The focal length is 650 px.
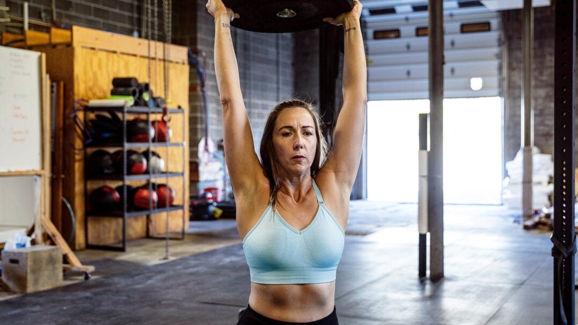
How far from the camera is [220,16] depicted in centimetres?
191

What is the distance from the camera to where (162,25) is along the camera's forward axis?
34.3 feet

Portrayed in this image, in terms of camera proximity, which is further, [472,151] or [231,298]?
[472,151]

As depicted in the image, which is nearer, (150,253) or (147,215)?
(150,253)

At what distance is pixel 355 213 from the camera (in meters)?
11.0

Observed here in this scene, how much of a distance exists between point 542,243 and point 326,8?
642 cm

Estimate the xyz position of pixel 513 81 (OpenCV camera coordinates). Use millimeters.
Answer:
(4242, -1533, 12189)

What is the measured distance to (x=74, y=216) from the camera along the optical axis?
23.6 ft

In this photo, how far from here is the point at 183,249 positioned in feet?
23.9

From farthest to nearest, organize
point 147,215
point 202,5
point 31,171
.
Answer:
1. point 202,5
2. point 147,215
3. point 31,171

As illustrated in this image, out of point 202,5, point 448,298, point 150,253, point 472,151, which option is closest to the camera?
point 448,298

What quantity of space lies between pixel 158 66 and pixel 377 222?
3982mm

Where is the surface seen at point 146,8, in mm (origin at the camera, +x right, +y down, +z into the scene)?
(-2258, -2442, 10310)

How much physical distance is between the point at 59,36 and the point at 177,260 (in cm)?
297

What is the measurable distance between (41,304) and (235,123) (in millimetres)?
3582

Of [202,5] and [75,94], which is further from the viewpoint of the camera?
[202,5]

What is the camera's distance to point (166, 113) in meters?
7.30

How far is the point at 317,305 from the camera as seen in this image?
5.80 feet

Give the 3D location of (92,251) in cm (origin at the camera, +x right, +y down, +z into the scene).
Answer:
(-215, 98, 715)

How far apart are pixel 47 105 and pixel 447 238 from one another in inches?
194

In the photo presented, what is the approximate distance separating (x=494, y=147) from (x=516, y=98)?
1.06 meters

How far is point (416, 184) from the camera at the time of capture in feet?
50.0

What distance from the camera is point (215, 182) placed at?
1119cm
